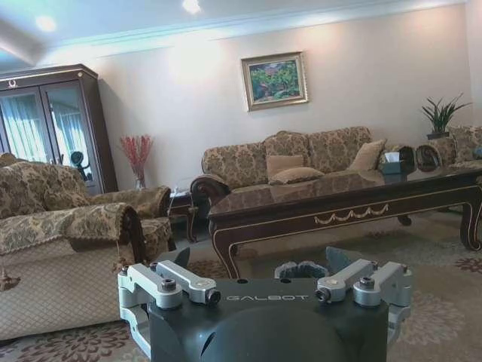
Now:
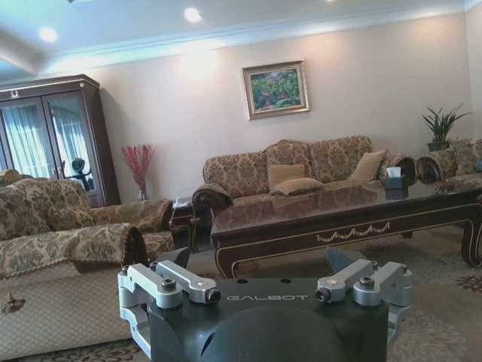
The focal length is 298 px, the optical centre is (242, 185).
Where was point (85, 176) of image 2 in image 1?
[84, 169]
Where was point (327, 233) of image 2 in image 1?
[325, 215]
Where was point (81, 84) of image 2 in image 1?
[79, 74]
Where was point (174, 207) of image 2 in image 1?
[172, 196]
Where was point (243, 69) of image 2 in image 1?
[242, 60]
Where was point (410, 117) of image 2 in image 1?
[409, 108]
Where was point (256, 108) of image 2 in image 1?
[255, 100]
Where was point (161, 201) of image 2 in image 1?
[159, 188]
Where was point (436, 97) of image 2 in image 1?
[436, 89]
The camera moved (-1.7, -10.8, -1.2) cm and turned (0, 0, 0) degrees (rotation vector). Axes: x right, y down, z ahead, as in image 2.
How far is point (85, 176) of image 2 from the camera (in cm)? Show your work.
Match in image 1: (84, 169)
Lens distortion: small
With the camera's turn undone = (84, 169) rotated by (0, 0, 0) degrees = (84, 169)
Disparity in y = 169 - 176 = -7 px, too small to triangulate
Estimated depth ≈ 345.1 cm
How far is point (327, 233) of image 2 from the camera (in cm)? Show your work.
Match in image 1: (325, 215)
Lens distortion: small
With the camera's turn undone = (325, 215) rotated by (0, 0, 0) degrees = (325, 215)
Disparity in y = 215 - 233 = -18 px
Pixels from centre = 215 - 185 = 30 px
Depth = (focal length · move down - pixels from centre · move ahead) / disparity = (298 · (-10.8) - 30 · (-1.2)) / (-18) = (-3218.4 - (-36)) / (-18) = -3182.4 / (-18) = 176.8 cm
